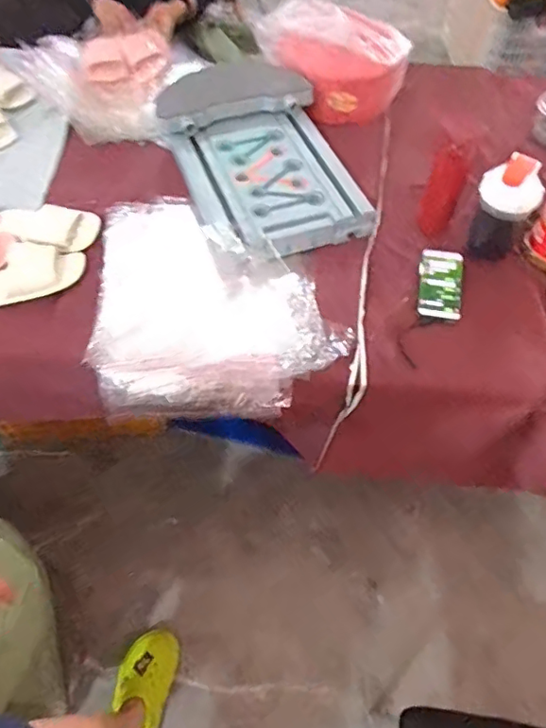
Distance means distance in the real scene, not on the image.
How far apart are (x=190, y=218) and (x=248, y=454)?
698 mm

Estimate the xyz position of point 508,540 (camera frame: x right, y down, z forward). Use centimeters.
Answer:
(64.1, 47.9, 150.2)

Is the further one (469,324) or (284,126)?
(284,126)

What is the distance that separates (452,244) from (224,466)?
2.785ft

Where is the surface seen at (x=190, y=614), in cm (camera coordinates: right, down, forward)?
(-22.2, 67.0, 148.1)

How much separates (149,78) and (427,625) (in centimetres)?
151.1

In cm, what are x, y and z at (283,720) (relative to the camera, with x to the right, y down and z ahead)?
(2.5, 82.5, 127.8)

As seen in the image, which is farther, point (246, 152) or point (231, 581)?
point (231, 581)

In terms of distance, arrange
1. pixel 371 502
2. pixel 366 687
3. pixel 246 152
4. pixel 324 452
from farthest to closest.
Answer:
pixel 371 502, pixel 366 687, pixel 246 152, pixel 324 452

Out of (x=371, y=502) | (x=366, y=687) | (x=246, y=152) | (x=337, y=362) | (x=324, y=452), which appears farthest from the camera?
(x=371, y=502)

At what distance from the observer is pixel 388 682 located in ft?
4.246

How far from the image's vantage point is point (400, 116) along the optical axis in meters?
1.394

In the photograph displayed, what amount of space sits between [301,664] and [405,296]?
0.965 m

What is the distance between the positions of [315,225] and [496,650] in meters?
1.178

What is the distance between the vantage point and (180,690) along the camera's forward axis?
1.273 meters

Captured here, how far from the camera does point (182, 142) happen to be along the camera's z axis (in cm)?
117.3

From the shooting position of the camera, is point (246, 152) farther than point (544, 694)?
No

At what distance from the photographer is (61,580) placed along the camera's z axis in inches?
58.97

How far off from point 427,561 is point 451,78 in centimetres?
125.4

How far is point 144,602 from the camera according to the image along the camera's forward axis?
136.1 centimetres

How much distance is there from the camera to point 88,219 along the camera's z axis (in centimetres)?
109.0

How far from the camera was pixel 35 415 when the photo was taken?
1022 millimetres

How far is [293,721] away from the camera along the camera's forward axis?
1.276 metres
